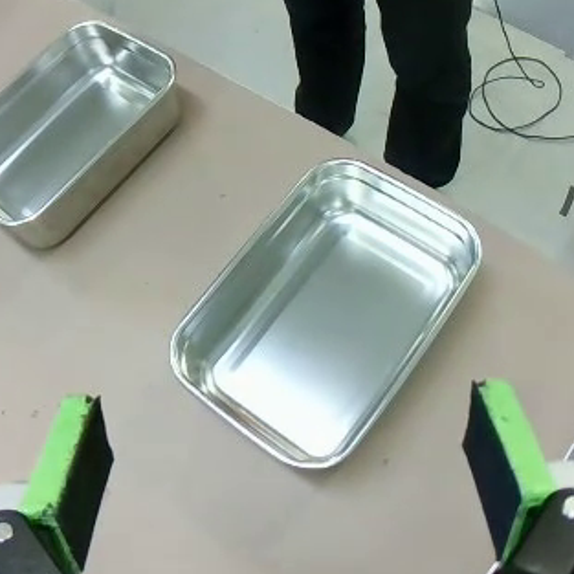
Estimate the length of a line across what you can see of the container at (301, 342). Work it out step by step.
Real span ≈ 18.8 cm
Edge pixels: (237, 426), (413, 192)
Apparent span = sqrt((413 - 237)^2 + (426 - 192)^2) = 293 px
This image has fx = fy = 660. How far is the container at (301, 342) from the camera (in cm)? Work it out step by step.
Depth = focal length * real span / apparent span = 660 * 18.8 / 293 = 42.3 cm
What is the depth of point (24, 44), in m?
0.625
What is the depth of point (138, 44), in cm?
52.1
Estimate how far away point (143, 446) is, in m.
0.412
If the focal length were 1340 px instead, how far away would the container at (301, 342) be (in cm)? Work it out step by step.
Depth = focal length * real span / apparent span = 1340 * 18.8 / 293 = 86.0 cm
